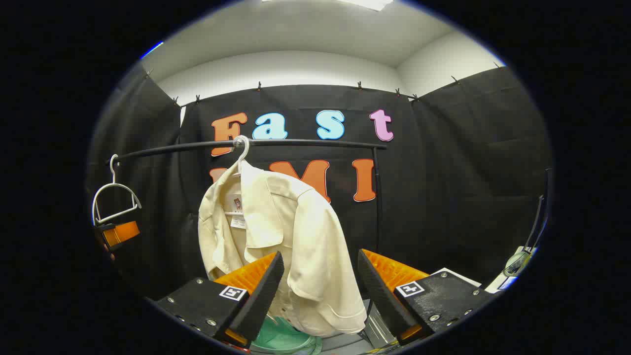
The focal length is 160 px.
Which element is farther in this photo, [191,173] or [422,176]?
[422,176]

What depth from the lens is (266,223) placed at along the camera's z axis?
0.959 feet

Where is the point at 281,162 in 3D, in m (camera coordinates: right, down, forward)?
(-0.234, -0.138, 0.989)

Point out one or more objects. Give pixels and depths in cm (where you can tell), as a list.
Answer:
- green laundry hamper (284, 340)
- cream short-sleeved shirt (296, 236): 25.7 cm
- empty white hanger (113, 197)
- black rail (305, 142): 40.7 cm

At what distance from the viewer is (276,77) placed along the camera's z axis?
1.046 m

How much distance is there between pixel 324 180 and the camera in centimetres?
102.0

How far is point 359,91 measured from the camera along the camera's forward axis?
1.090 m

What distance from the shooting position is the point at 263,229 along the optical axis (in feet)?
0.940

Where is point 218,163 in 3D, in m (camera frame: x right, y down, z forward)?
(-0.718, -0.142, 0.967)

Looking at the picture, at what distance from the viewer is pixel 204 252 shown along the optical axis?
0.920 feet

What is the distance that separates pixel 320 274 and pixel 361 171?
2.980ft

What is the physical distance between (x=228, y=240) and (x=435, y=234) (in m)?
1.489

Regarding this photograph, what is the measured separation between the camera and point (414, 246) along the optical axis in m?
1.076

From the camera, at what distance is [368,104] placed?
108.6 centimetres

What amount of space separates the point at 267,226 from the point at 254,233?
3.2 cm

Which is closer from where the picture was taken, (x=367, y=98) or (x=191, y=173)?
(x=191, y=173)

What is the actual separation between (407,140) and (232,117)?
1427 millimetres
